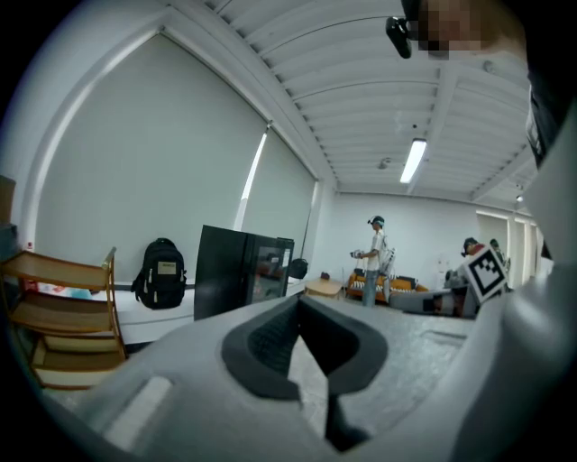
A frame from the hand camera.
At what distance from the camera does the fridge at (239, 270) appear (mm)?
That's 528 millimetres.
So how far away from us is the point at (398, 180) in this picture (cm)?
Maybe 277.1 centimetres.
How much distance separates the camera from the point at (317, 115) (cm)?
167.0 centimetres or so.
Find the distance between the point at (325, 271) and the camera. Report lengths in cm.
361.1 centimetres, roughly.
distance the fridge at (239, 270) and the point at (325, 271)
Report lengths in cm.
It's about 342.5 centimetres.
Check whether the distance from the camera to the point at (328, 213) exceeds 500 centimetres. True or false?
false
